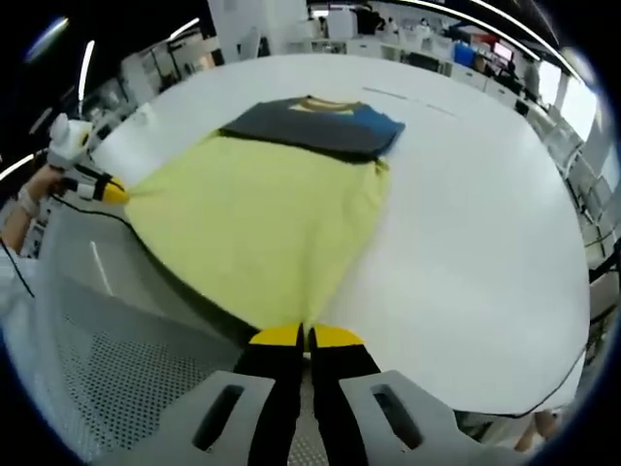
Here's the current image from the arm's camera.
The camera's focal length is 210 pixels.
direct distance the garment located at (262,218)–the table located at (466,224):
23.9 centimetres.
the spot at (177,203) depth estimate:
23.4 centimetres.
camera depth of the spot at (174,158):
31.0 centimetres.
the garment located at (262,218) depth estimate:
20.5 centimetres.
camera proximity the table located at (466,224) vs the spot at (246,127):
The table located at (466,224).
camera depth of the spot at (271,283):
15.9 centimetres.
